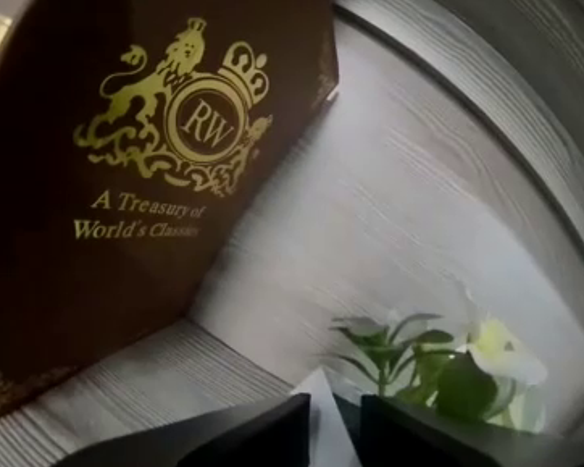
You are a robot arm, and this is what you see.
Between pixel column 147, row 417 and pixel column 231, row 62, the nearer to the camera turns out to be pixel column 231, row 62.
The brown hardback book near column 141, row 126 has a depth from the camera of 7.3 cm.
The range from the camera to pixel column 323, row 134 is 17.5 cm.
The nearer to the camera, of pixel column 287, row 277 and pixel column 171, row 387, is pixel column 171, row 387.
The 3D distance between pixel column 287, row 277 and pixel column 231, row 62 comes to 14.2 cm.
